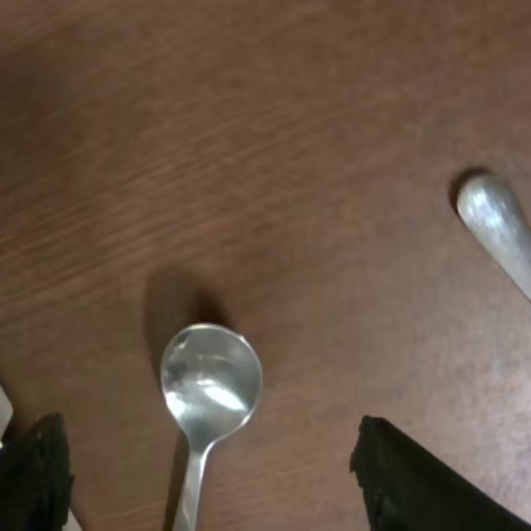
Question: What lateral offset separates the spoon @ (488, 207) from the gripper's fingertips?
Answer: 10.1cm to the right

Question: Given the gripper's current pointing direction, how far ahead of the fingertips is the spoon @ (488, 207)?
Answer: approx. 9.6cm

